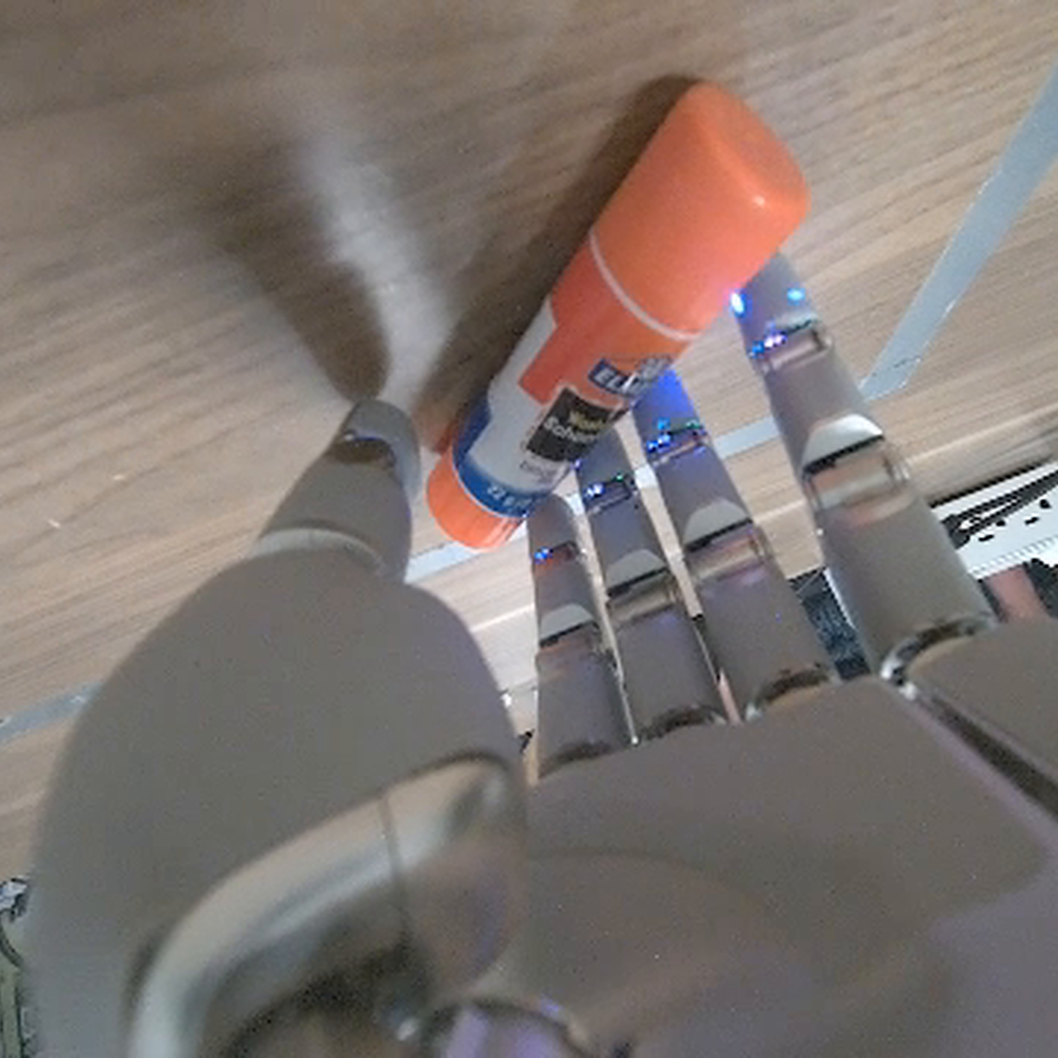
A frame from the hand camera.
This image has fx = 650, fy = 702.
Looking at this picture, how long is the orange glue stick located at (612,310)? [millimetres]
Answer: 102 millimetres
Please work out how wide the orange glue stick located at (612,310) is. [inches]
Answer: 1.0 inches
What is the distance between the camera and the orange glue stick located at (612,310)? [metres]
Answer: 0.115 metres
